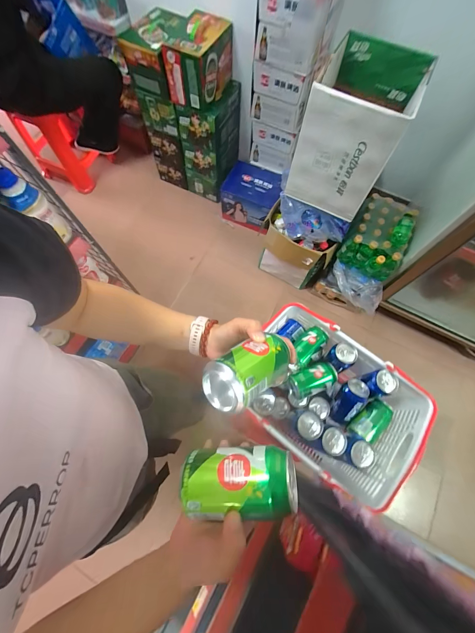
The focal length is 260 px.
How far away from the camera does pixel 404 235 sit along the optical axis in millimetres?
1058

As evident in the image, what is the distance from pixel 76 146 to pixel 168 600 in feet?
7.183

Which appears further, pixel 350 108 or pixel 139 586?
pixel 350 108

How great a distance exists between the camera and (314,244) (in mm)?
1203

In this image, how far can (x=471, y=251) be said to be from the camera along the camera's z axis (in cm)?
101.5

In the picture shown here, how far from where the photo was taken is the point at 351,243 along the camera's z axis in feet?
3.691

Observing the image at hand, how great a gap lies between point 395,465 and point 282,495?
1.665 feet

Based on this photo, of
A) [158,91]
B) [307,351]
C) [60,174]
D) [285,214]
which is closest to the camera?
[307,351]

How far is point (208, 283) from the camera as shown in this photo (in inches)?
67.68

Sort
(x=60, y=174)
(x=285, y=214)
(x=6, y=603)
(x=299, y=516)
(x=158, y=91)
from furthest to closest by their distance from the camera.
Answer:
(x=60, y=174), (x=158, y=91), (x=285, y=214), (x=299, y=516), (x=6, y=603)

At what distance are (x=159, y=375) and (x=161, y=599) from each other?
395mm

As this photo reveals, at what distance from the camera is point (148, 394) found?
506mm

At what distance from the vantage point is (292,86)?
1.104 metres

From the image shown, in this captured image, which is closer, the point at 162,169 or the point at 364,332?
the point at 364,332

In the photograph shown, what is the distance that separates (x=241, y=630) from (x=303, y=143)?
1.181 metres

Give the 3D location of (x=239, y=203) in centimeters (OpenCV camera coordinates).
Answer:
(1.2, -62.4, 146.3)

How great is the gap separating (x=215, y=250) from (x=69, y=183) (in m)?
1.096

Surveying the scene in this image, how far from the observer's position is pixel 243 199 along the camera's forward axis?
1439mm

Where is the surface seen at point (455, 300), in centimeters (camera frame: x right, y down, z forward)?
(103.8, -7.4, 126.0)

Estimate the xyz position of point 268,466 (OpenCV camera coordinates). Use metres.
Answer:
(0.031, 0.150, 0.264)

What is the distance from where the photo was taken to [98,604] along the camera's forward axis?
0.848 feet

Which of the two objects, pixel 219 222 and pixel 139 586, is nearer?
pixel 139 586

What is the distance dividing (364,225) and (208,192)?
38.35 inches
